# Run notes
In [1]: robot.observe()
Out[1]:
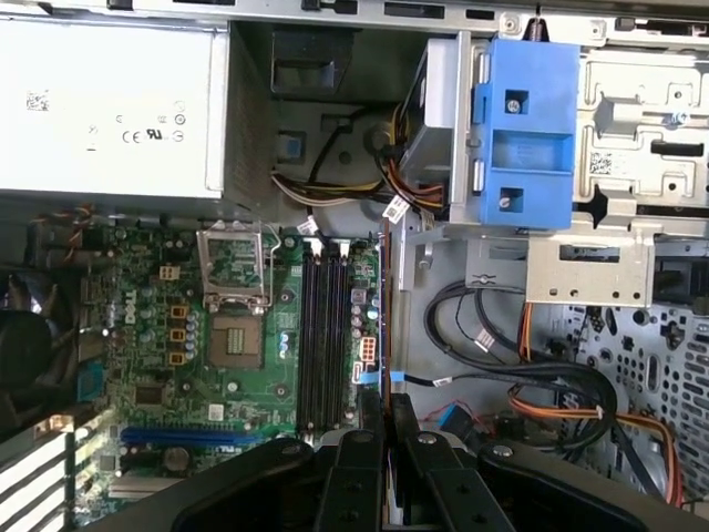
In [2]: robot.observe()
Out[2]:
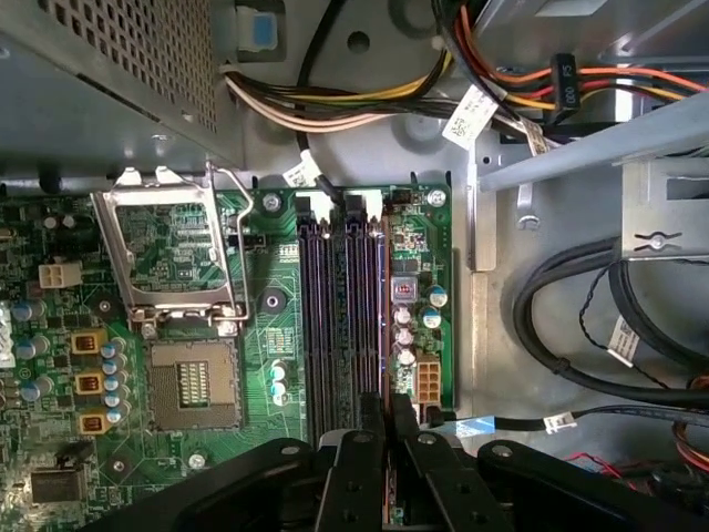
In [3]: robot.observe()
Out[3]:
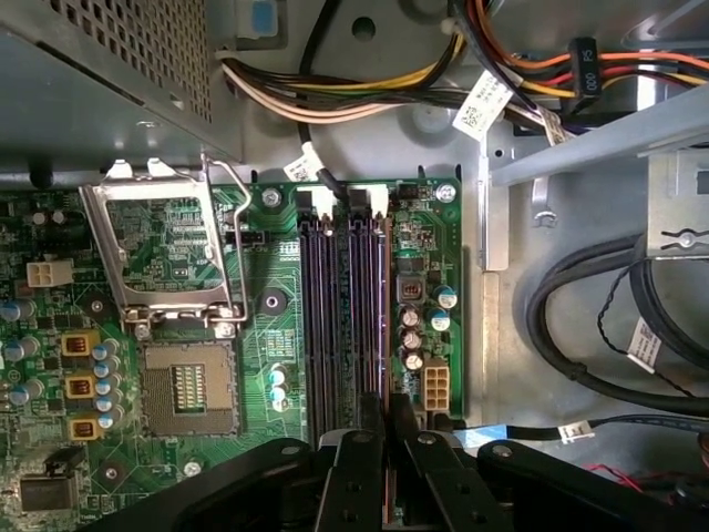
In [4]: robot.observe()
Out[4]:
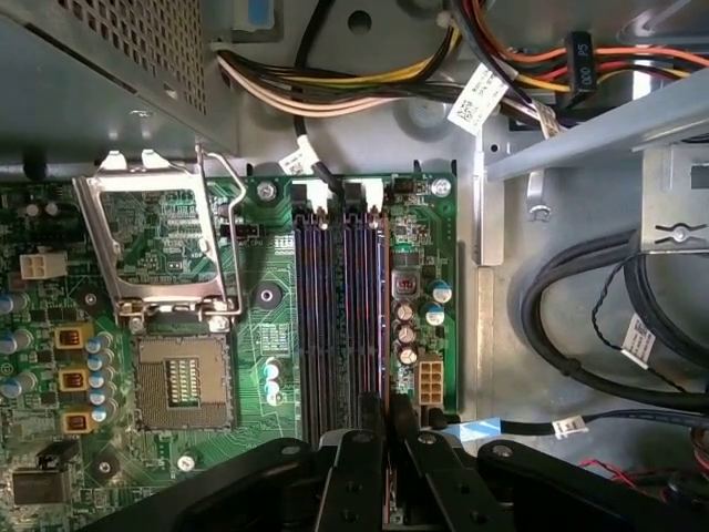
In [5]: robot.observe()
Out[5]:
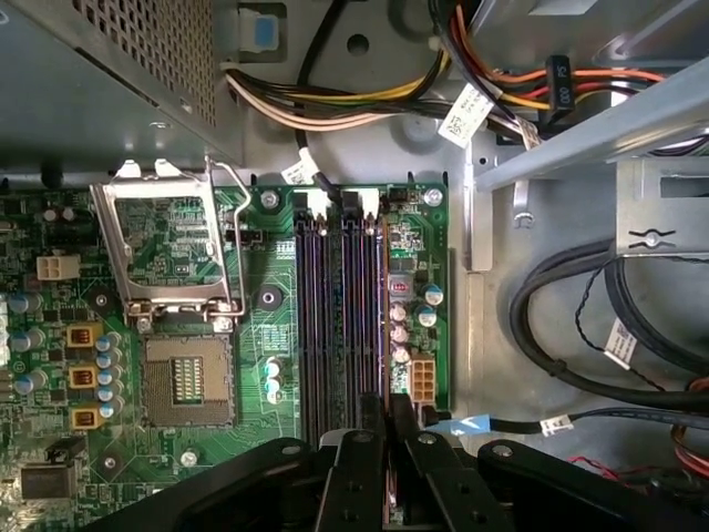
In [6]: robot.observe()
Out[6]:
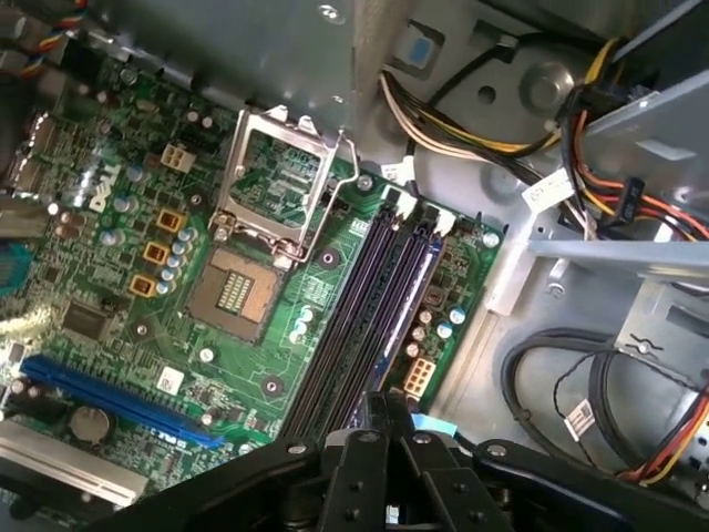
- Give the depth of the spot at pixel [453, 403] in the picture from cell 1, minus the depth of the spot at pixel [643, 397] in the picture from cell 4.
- 6.7 inches
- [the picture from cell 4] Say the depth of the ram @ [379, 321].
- 7.0 inches
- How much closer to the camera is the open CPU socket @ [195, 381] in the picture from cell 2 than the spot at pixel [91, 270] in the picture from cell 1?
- 5.7 inches
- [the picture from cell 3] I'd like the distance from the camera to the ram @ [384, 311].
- 6.6 inches
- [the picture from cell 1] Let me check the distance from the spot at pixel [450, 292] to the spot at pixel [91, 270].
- 11.2 inches
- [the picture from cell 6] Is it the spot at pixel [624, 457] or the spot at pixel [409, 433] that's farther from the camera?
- the spot at pixel [624, 457]
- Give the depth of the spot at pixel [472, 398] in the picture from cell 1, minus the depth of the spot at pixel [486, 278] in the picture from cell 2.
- 5.9 inches
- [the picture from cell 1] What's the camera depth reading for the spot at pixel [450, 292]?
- 14.0 inches
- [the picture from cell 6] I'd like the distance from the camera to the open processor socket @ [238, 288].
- 9.0 inches
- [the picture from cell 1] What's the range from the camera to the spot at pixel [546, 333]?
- 14.4 inches
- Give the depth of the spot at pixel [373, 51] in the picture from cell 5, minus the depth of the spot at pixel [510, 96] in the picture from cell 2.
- 1.5 inches
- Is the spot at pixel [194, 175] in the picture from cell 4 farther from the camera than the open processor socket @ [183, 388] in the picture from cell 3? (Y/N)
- N
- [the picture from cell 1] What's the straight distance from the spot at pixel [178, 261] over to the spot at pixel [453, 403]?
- 9.7 inches
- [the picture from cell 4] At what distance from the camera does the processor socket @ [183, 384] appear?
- 7.4 inches
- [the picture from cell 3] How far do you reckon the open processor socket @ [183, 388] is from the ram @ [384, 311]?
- 3.7 inches
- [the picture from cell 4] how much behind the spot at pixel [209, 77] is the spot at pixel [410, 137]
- 1.4 inches
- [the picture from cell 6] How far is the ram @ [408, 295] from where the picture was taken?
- 8.5 inches
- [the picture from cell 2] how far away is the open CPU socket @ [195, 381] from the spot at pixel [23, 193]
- 4.5 inches
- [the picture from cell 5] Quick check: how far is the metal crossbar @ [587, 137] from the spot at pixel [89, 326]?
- 7.8 inches
